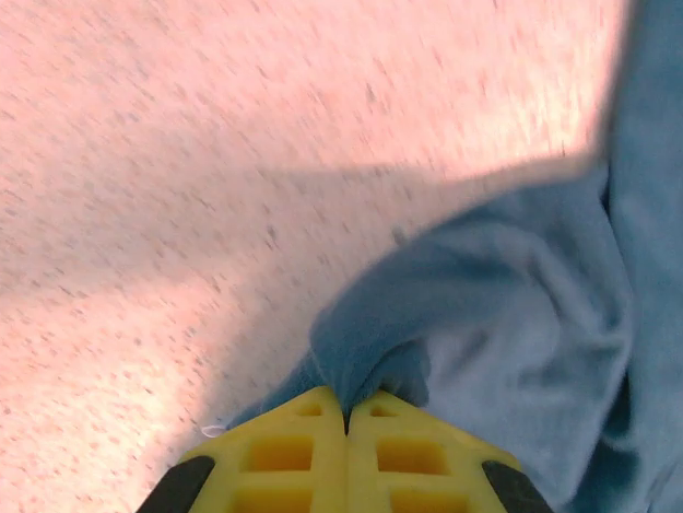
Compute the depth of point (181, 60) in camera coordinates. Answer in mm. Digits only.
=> 234
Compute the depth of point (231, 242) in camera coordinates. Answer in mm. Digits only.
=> 223
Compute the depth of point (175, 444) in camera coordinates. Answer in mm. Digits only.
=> 222
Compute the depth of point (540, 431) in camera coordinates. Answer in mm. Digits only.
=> 189
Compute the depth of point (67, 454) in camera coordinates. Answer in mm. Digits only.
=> 233
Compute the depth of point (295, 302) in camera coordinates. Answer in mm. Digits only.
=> 214
